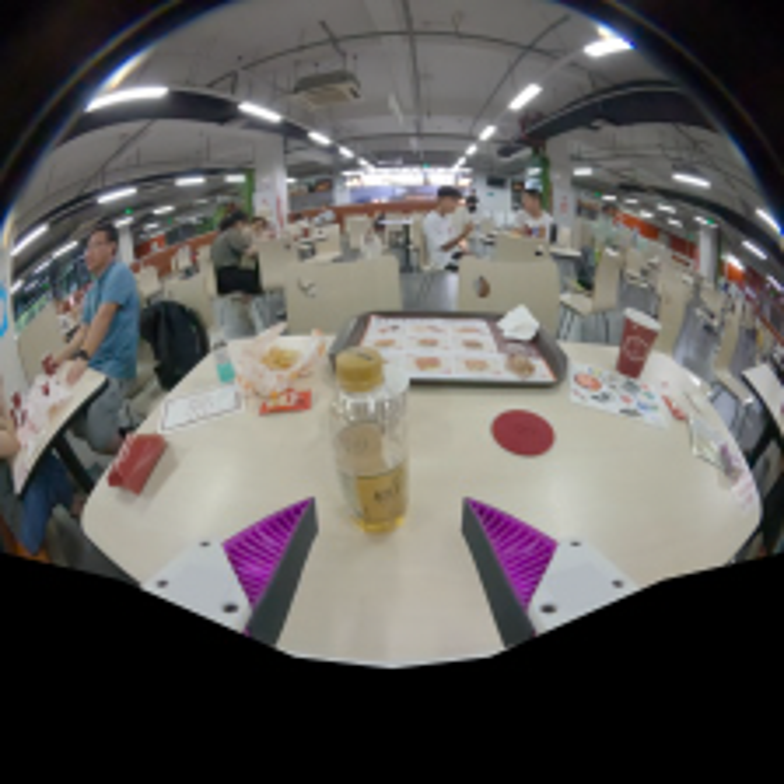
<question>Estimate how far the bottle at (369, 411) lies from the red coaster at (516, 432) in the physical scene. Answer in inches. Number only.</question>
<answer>10.4</answer>
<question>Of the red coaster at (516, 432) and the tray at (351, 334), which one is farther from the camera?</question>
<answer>tray</answer>
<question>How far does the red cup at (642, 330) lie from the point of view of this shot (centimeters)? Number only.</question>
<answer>42.0</answer>
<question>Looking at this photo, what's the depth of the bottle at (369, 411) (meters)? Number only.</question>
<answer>0.194</answer>
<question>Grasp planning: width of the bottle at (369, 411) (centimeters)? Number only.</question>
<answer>4.9</answer>
